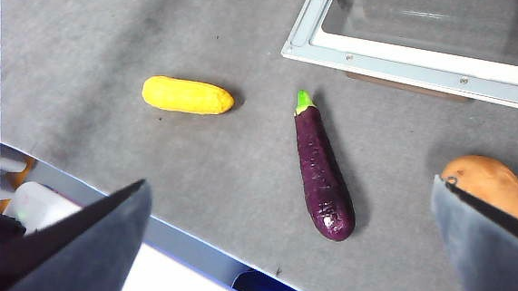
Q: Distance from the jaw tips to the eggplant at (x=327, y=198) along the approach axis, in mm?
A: 230 mm
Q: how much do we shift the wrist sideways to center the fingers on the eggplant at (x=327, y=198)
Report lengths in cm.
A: Right 3.1 cm
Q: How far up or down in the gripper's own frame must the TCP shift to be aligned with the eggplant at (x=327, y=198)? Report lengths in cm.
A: Down 15.5 cm
